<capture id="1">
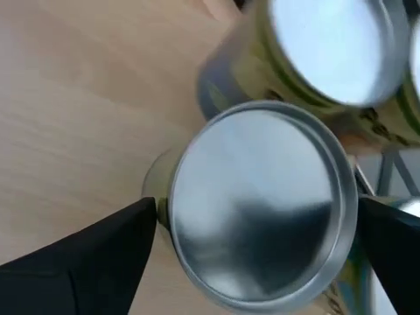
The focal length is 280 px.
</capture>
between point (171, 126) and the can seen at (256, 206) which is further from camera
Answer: point (171, 126)
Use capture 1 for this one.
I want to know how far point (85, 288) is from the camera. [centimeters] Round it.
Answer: 7
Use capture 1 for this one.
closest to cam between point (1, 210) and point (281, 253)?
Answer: point (281, 253)
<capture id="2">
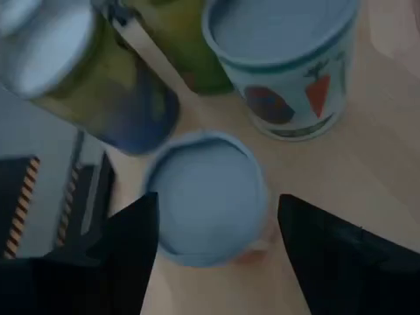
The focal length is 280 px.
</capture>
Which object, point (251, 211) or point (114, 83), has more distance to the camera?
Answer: point (114, 83)
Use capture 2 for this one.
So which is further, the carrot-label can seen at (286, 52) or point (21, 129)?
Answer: point (21, 129)
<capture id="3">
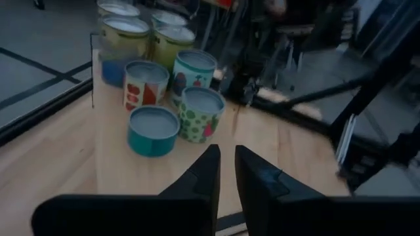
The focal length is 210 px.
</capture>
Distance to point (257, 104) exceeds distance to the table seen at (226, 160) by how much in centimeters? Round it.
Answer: 44
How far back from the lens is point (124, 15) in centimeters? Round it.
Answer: 32
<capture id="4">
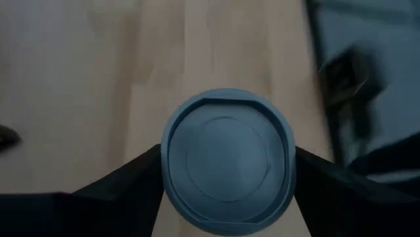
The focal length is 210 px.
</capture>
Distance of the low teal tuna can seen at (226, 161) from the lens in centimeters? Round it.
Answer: 10
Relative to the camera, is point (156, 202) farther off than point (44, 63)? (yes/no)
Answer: No.
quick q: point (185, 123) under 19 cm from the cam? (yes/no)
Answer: Yes.
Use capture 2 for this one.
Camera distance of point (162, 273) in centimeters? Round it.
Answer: 15
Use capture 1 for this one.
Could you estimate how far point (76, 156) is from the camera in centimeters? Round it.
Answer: 16
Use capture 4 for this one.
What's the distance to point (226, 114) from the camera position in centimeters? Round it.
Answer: 10
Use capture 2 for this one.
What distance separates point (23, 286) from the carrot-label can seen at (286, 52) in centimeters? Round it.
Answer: 10
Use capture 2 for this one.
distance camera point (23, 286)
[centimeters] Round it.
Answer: 3
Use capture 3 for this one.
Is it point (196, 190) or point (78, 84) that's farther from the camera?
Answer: point (78, 84)
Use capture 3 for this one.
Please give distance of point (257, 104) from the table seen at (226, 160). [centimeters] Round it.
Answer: 47
